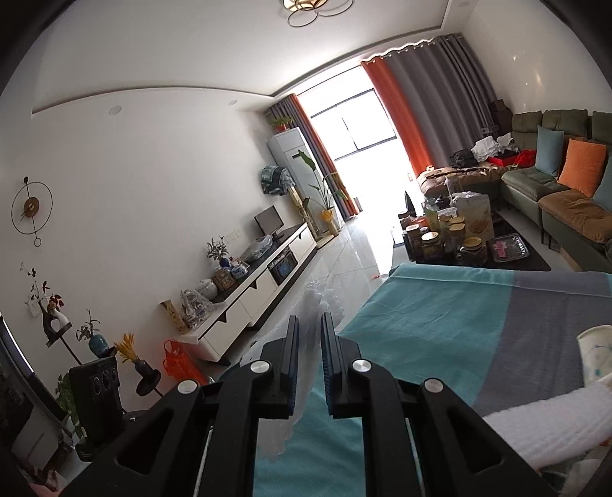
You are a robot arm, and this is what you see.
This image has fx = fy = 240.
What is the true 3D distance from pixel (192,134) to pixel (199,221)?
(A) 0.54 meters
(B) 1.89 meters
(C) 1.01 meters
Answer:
C
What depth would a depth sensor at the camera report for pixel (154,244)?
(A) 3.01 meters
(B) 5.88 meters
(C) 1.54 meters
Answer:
C
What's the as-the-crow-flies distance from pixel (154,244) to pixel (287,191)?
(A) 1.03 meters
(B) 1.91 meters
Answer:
B
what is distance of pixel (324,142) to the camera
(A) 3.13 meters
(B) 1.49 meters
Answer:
A
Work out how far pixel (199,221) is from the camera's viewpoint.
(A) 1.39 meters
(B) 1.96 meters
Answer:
B
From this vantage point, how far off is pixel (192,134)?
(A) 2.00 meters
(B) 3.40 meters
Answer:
A
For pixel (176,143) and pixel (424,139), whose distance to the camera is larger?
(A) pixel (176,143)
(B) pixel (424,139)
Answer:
B
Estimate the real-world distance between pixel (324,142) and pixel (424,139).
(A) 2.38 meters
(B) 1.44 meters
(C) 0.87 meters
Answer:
B
